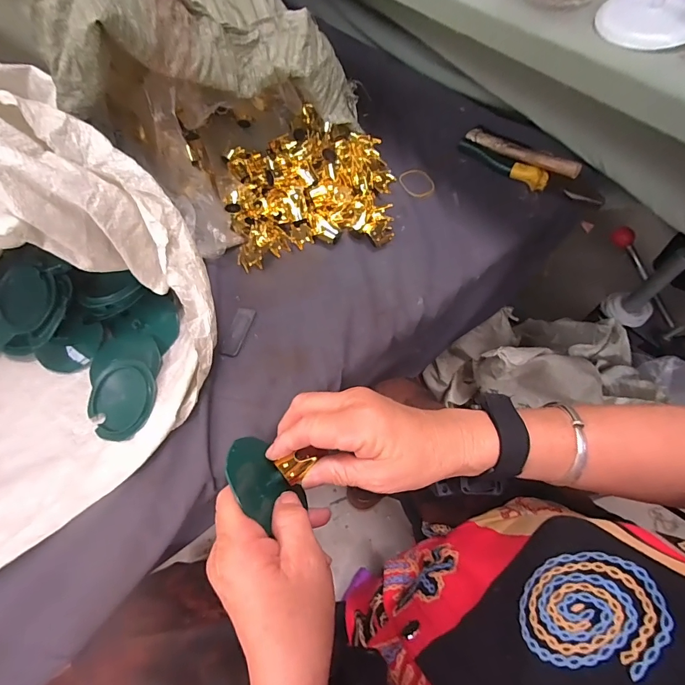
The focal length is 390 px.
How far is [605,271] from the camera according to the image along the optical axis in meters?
1.02

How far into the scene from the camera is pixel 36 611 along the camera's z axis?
315 mm

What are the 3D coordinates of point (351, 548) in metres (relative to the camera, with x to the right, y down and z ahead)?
(0.016, 0.395, 0.744)

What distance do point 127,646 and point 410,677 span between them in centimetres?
25.4

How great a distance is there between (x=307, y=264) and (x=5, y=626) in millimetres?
418

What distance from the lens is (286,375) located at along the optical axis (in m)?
0.39

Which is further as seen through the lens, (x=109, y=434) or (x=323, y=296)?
(x=323, y=296)

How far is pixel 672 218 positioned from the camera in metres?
0.44

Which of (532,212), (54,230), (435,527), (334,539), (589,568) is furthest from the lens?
(334,539)

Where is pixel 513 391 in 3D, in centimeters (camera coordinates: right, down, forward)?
(25.8, 7.4, 58.4)

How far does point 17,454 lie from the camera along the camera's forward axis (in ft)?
1.22

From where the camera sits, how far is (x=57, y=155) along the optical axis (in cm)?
31.0

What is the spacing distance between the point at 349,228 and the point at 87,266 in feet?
0.89

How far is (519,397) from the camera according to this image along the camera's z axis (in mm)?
584

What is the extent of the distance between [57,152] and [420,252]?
350 mm

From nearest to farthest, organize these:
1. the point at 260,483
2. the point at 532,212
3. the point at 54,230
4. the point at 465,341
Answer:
the point at 260,483 < the point at 54,230 < the point at 532,212 < the point at 465,341

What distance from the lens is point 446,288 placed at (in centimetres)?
42.2

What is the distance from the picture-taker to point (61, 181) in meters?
0.29

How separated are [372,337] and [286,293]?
0.11 meters

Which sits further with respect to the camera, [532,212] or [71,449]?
[532,212]

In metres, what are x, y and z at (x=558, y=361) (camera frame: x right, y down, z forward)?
(0.289, 0.025, 0.519)

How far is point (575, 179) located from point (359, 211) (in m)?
0.26
